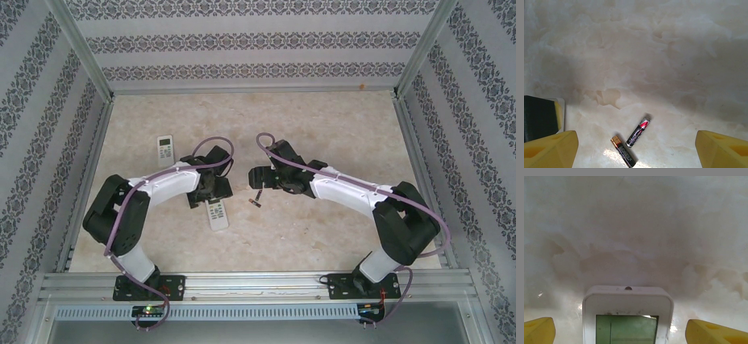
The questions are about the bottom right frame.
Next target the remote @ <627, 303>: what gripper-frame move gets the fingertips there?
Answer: 4 millimetres to the right, 14 millimetres up and 4 millimetres forward from the fingertips.
